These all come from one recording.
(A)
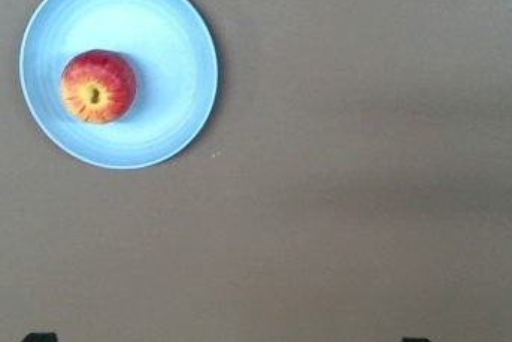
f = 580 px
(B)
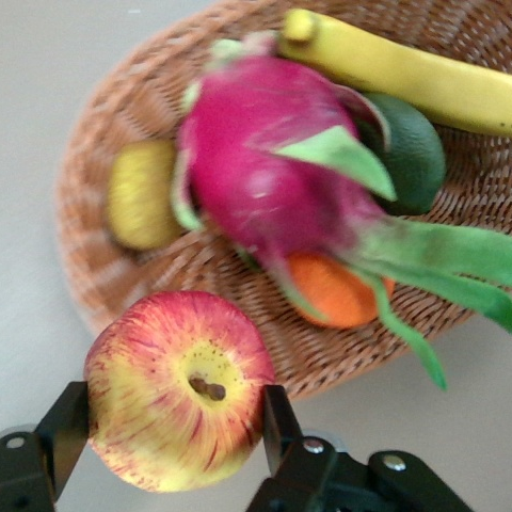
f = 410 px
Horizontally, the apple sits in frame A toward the left.
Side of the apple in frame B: left.
